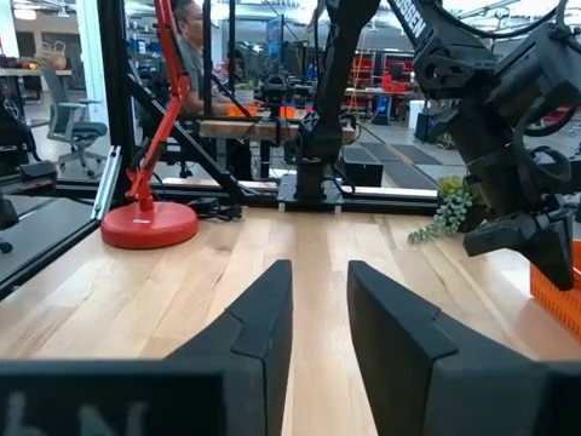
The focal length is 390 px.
Which of these is closer to the viewer: point (455, 216) or point (495, 166)?
point (495, 166)
Is point (467, 292) more than 300 mm from where the picture was taken?
yes
Estimate the real-world distance between point (442, 223) and point (467, 292). In millimeters, please. Leave out the unit.
217
